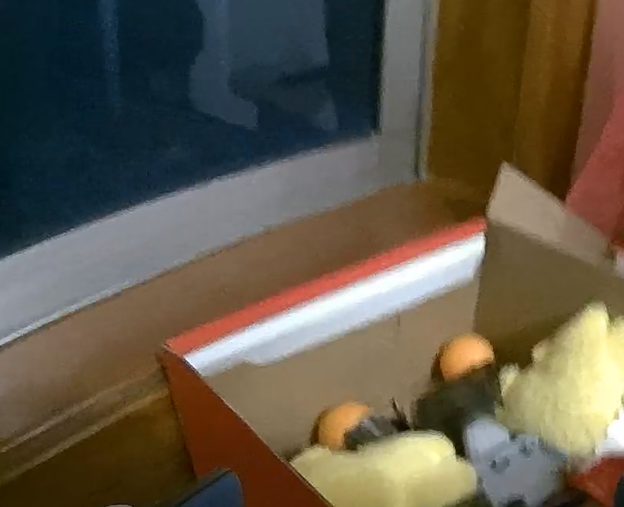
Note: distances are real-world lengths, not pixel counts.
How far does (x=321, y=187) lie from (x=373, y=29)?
13.8cm

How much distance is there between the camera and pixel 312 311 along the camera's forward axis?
31.2 centimetres

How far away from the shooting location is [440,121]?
1.657 feet

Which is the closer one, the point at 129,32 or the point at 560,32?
the point at 129,32

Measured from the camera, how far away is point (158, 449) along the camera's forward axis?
0.956 feet

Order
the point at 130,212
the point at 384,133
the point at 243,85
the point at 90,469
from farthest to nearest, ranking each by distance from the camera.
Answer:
the point at 384,133 > the point at 243,85 > the point at 130,212 > the point at 90,469

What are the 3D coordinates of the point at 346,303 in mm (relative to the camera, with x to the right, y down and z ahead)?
(20, 28, 326)

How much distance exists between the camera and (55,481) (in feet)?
0.83

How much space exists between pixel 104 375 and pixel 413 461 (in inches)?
6.55

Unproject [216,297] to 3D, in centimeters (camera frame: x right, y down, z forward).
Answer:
(-5.9, 2.6, 35.5)

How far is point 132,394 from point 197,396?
49 mm

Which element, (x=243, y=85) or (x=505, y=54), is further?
(x=505, y=54)

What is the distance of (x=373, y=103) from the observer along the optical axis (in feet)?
1.57

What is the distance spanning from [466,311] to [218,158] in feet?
0.68

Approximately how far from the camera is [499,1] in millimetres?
423

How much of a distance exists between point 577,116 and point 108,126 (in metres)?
0.40

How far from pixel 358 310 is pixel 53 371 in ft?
0.59

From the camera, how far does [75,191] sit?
0.34 m

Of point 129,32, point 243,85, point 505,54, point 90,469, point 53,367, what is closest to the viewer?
point 90,469

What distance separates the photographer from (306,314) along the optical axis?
310 mm

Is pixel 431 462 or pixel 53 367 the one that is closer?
pixel 431 462

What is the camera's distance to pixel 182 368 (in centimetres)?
25.8

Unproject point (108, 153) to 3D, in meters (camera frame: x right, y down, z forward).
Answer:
(-0.130, -0.065, 0.349)
